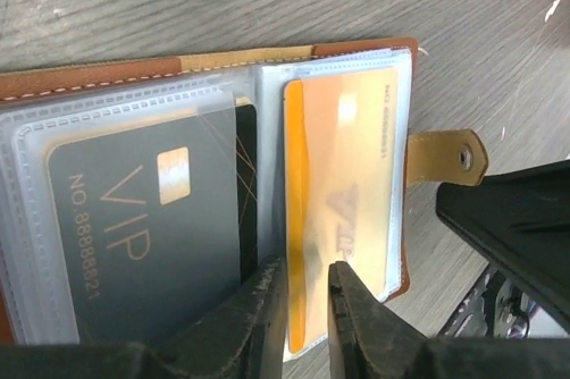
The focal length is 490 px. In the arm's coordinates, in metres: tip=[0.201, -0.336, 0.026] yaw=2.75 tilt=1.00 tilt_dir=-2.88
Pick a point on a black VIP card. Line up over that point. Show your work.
Black VIP card: pixel (153, 182)
Where the gripper would land: (303, 267)
Offset right in the picture ~ -0.048 m
Offset up in the picture ~ 0.038 m
Picture right, in the arm's axes = (cos(yaw), sin(yaw)) = (cos(2.75), sin(2.75)) = (-0.924, 0.382)
Picture up, in the arm's axes = (-sin(yaw), cos(yaw)) = (-0.382, -0.924)
Move = offset right * picture right + offset up * picture up = -0.048 * (-0.924, 0.382) + 0.038 * (-0.382, -0.924) = (0.030, -0.053) m
New position = tip + move = (0.201, -0.336) + (0.030, -0.053) = (0.231, -0.389) m
Distance to move = sqrt(0.030**2 + (-0.053)**2) = 0.061 m
Lined up before moving (within 0.02 m)? 0.061 >= 0.02, so no
